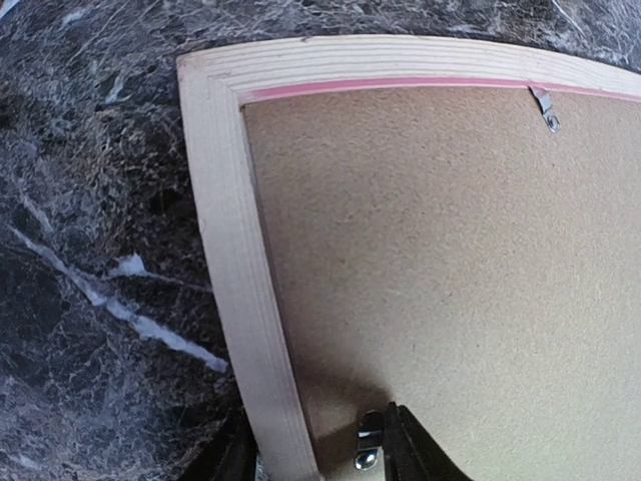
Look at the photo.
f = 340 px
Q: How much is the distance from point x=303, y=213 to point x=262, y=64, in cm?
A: Best guess: 4.4 cm.
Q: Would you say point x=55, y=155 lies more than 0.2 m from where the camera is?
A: no
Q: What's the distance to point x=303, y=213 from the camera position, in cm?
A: Point x=303, y=213 sits about 9.4 cm away.
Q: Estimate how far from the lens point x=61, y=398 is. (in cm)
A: 8.6 cm, roughly.
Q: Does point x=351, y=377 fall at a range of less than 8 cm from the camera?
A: no
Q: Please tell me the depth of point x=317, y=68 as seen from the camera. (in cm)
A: It's 8.9 cm away.
